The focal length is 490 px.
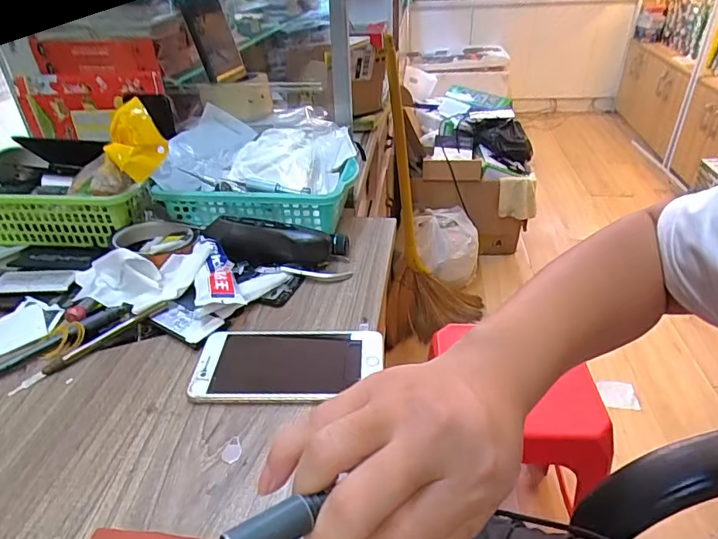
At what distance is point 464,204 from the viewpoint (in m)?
1.71

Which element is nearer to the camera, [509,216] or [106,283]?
[106,283]

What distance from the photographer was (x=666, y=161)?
231.0 centimetres

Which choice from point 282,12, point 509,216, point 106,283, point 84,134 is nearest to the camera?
point 106,283

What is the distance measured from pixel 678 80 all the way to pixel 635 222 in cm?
250.8

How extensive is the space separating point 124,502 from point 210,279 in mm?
205

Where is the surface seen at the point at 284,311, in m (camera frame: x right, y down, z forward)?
(-0.073, 0.041, 0.476)

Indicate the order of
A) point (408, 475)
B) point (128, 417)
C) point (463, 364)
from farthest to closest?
point (128, 417) → point (463, 364) → point (408, 475)

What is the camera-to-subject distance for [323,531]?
198 mm

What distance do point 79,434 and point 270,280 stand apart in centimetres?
21.2

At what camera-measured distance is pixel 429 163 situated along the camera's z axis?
67.23 inches

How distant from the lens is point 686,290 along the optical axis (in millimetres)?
358

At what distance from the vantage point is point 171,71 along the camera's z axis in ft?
2.33

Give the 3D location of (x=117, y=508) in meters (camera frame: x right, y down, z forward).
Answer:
(-0.156, 0.154, 0.315)

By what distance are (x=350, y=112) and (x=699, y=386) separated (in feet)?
3.75

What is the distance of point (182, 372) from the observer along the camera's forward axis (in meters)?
0.41

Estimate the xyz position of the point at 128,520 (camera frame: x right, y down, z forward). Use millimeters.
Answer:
(-146, 158, 308)

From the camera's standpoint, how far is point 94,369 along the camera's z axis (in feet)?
1.37

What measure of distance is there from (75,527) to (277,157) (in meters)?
0.40

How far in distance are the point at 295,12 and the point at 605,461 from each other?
1.25 meters

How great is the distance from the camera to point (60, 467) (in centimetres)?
34.0

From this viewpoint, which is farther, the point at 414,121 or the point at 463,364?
the point at 414,121

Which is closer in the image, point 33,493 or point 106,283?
point 33,493
